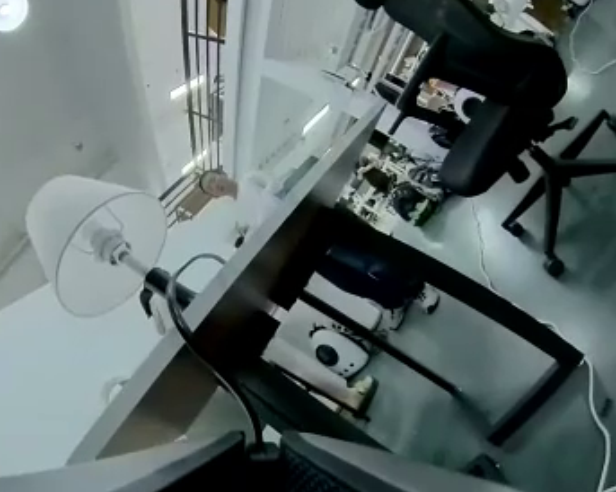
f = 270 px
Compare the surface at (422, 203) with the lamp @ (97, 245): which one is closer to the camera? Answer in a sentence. The lamp @ (97, 245) is in front.
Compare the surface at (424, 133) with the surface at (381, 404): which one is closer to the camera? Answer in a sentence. The surface at (381, 404) is in front.
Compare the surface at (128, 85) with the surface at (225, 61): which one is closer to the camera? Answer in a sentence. The surface at (225, 61) is in front.
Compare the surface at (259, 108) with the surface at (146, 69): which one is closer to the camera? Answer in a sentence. The surface at (259, 108) is in front.
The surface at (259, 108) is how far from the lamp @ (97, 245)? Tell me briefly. Close to 3.72 m.
